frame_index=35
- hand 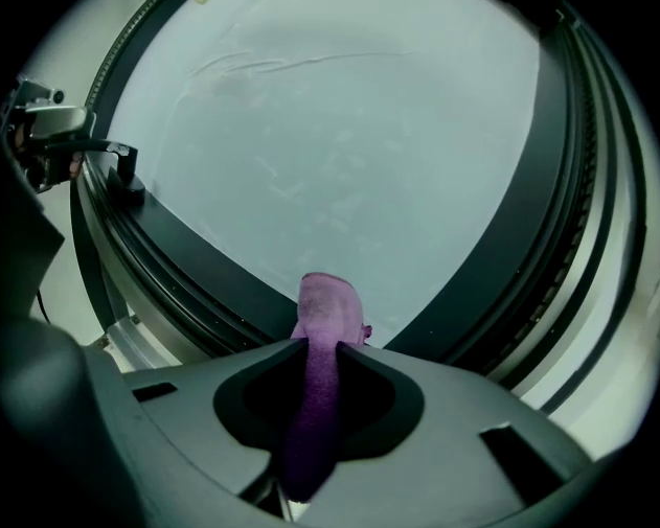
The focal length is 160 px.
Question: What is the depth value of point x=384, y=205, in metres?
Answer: Point x=384, y=205 appears at a camera distance of 0.119 m.

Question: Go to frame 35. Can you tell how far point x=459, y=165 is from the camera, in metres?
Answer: From the lens, point x=459, y=165 is about 0.098 m away.

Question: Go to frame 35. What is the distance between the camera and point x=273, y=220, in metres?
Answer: Relative to the camera, point x=273, y=220 sits at a depth of 0.135 m.

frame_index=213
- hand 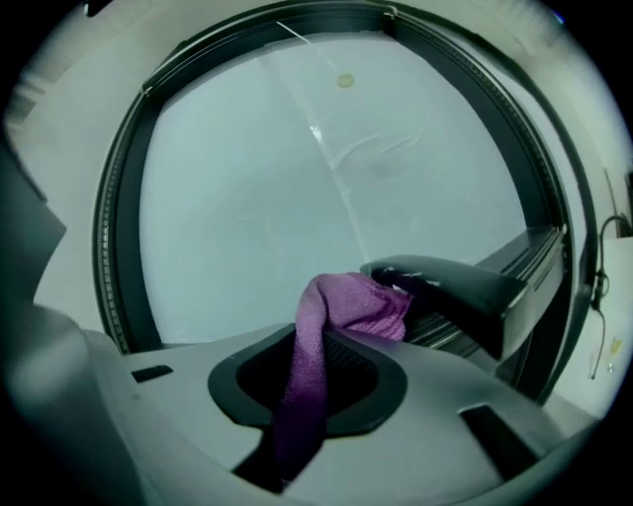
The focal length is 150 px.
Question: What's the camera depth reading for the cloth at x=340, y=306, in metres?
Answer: The distance from the camera to the cloth at x=340, y=306 is 0.101 m.

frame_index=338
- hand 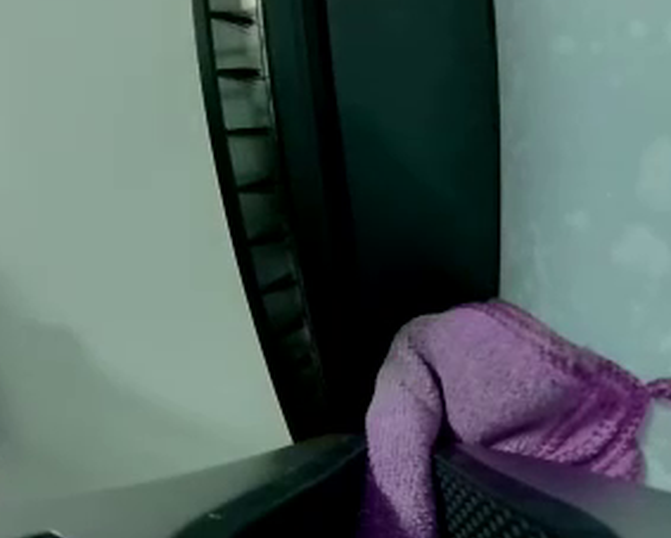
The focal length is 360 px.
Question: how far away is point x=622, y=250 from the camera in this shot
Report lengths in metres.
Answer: The image puts point x=622, y=250 at a depth of 0.060 m.

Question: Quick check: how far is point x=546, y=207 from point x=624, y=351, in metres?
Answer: The Euclidean distance from point x=546, y=207 to point x=624, y=351 measures 0.043 m.

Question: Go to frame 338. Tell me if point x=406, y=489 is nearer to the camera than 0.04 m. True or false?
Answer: False

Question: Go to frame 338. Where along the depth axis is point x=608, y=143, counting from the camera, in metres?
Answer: In camera coordinates, point x=608, y=143 has a depth of 0.058 m.

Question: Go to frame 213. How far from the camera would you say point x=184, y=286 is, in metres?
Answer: In camera coordinates, point x=184, y=286 has a depth of 0.187 m.

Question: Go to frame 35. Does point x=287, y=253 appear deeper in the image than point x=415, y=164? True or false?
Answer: True

